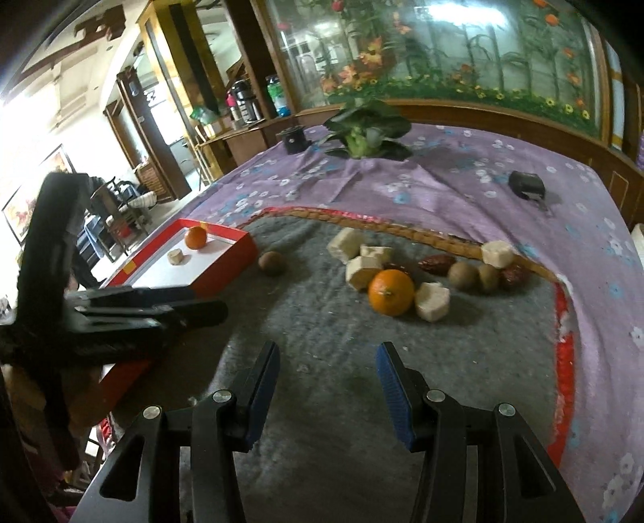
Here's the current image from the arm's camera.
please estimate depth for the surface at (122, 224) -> Roughly 99.2 in.
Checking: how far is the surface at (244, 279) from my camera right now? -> That's 10.1 in.
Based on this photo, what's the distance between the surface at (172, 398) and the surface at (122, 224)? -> I get 144.9 in.
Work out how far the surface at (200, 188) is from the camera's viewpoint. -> Somewhere near 83.9 in.
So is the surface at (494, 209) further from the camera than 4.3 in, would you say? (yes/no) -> yes
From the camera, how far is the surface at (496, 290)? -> Maybe 6.6 in.
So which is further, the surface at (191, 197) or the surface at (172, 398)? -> The surface at (191, 197) sits farther back.
